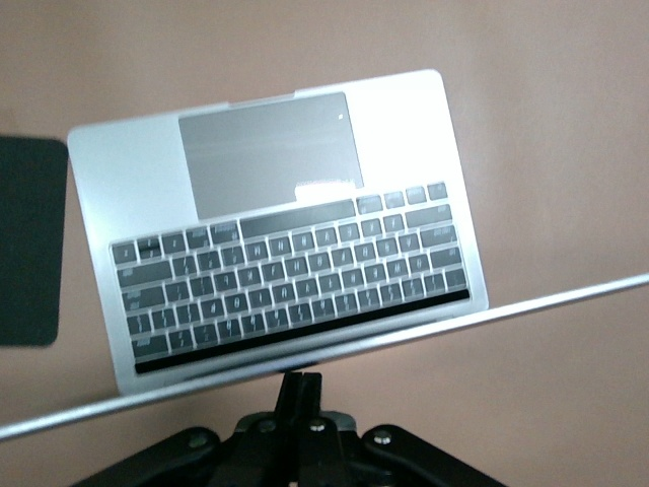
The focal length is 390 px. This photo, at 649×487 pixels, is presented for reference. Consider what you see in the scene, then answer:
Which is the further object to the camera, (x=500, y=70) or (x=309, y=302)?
(x=500, y=70)

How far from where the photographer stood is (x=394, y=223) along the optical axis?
0.323 meters

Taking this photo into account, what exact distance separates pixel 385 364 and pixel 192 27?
31.6cm

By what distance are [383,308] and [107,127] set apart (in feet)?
0.852

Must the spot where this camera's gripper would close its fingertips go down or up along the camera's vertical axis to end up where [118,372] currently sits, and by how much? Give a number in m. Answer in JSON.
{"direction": "down", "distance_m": 0.033}

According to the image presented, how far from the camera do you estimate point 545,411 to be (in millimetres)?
336

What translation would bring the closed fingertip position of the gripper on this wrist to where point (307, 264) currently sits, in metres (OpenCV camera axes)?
(-0.006, -0.049, 0.150)

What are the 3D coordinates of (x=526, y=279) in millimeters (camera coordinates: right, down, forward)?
(172, 27, 338)

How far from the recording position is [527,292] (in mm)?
338

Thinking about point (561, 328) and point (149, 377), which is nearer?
point (149, 377)

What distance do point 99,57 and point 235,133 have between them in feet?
0.401

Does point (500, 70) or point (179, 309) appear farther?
point (500, 70)

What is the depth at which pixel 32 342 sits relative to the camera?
29.6cm

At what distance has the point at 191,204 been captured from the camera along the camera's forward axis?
306 millimetres

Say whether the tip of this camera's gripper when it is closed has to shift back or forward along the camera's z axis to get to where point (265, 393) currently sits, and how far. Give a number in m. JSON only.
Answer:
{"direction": "forward", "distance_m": 0.148}

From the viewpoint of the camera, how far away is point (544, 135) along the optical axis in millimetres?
344

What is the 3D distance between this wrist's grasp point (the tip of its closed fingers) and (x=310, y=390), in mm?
22

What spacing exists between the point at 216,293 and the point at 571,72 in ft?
1.190

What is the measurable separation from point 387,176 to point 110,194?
8.62 inches

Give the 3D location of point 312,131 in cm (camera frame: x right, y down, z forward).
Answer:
(-1.2, -9.4, 31.9)

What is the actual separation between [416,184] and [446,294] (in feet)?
0.312

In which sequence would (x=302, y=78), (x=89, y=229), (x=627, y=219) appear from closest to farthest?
(x=89, y=229)
(x=302, y=78)
(x=627, y=219)

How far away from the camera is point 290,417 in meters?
0.127

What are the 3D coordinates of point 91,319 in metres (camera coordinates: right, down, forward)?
(-0.182, 0.055, 0.301)

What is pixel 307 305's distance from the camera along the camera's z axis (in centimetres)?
31.3

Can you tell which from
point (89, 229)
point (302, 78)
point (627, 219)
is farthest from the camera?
point (627, 219)

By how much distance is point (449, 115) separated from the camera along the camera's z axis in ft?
1.087
